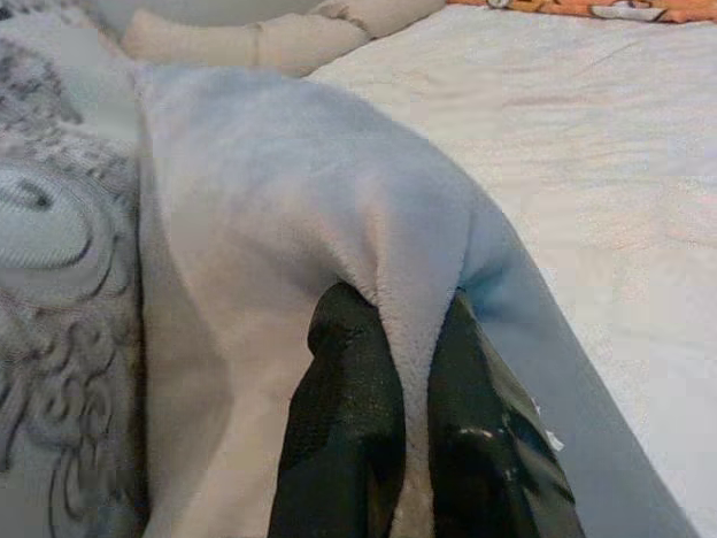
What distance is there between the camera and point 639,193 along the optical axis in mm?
442

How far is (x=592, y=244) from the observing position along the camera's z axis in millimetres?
406

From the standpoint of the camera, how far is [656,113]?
54.0 centimetres

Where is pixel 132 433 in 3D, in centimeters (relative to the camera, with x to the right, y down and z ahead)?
(-8.0, 5.8, 16.5)

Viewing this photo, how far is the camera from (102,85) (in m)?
0.277

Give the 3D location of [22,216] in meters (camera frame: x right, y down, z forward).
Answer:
(-0.114, -0.018, 0.157)

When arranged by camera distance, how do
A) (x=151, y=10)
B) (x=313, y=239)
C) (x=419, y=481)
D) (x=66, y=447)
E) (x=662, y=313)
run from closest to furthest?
(x=419, y=481), (x=313, y=239), (x=66, y=447), (x=662, y=313), (x=151, y=10)

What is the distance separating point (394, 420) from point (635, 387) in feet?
0.997

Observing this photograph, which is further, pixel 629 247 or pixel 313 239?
pixel 629 247

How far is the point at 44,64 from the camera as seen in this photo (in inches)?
10.37

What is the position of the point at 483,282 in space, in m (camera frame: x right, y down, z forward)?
(0.026, 0.003, 0.099)

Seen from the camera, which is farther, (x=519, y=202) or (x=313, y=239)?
(x=519, y=202)

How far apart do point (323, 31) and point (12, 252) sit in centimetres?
97.9

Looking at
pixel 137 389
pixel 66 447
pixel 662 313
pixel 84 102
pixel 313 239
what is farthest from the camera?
pixel 662 313

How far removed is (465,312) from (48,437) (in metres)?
0.127

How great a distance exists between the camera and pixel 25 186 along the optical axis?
6.71 inches

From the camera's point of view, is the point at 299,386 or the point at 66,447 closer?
the point at 299,386

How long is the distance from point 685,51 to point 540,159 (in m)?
0.321

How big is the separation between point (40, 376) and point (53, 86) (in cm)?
19.1

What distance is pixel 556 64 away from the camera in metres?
0.709

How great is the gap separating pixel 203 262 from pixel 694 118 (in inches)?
22.67

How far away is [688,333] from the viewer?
322mm

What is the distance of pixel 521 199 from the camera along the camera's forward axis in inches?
18.83
